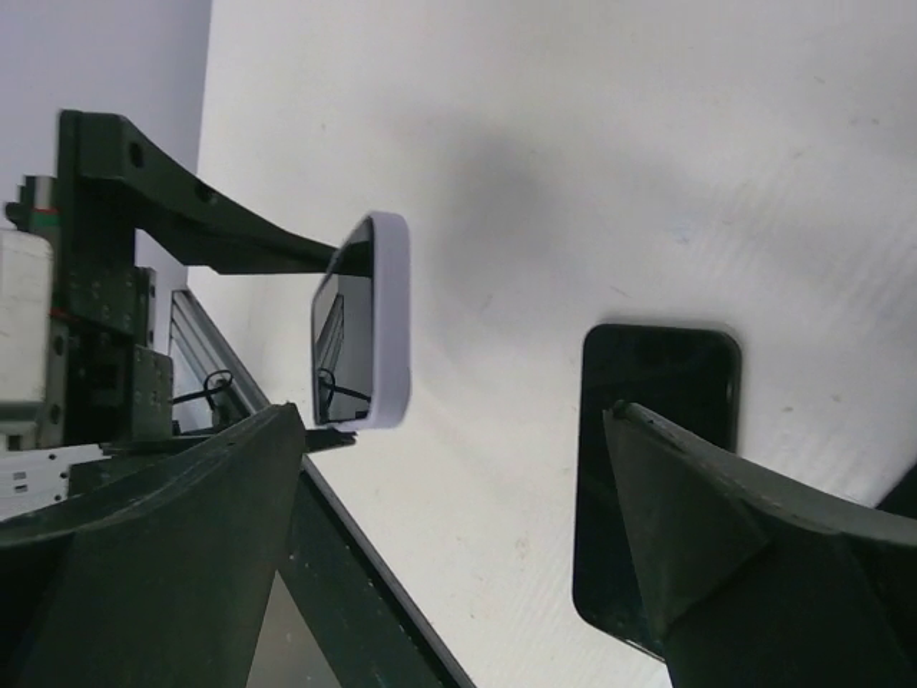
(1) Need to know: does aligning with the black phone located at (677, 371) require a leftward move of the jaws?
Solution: no
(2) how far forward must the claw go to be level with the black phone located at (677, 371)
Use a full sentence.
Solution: Ignoring sideways offset, the black phone located at (677, 371) is ahead of the fingertips along the gripper's axis by 58 millimetres.
